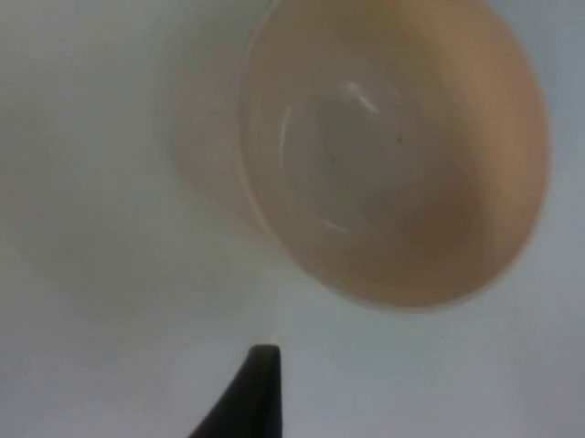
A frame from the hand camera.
The z-distance from the camera to the spot at pixel (445, 373) is 30.2 cm.
Out of the spot at pixel (292, 75) and the spot at pixel (17, 208), the one further from the camera is the spot at pixel (292, 75).
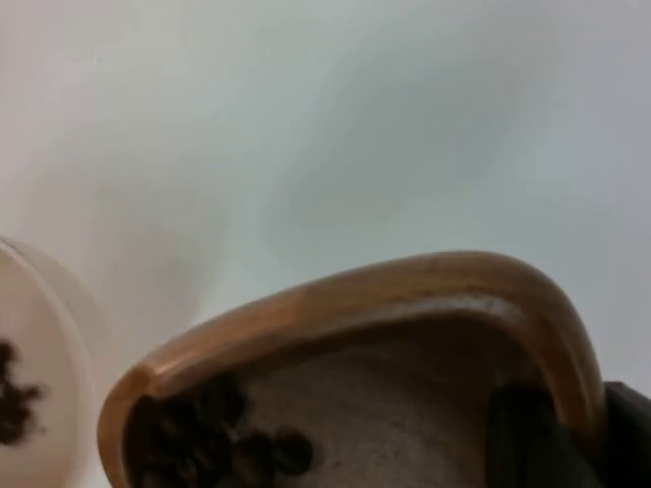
The z-distance from the camera to the spot at pixel (103, 226) is 36.0 cm.
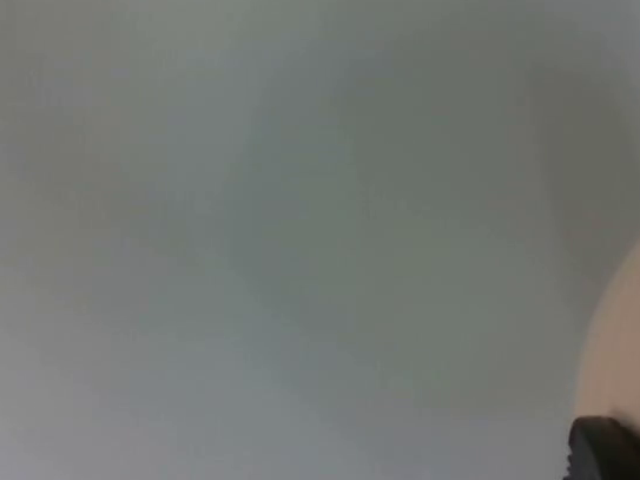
The z-distance from the camera to the spot at pixel (400, 268) is 24.5 cm.
